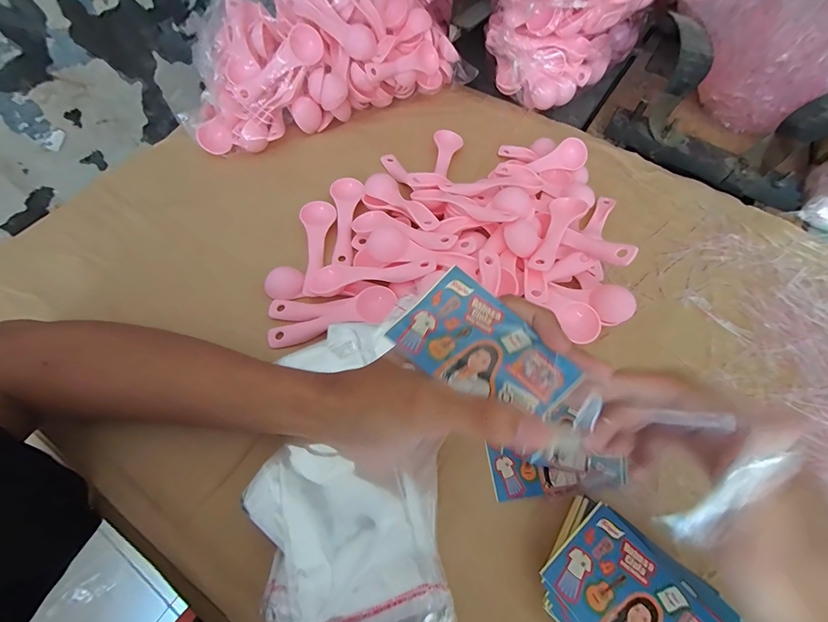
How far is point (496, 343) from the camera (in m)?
0.186
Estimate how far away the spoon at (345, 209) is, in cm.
36.5
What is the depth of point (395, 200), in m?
0.341
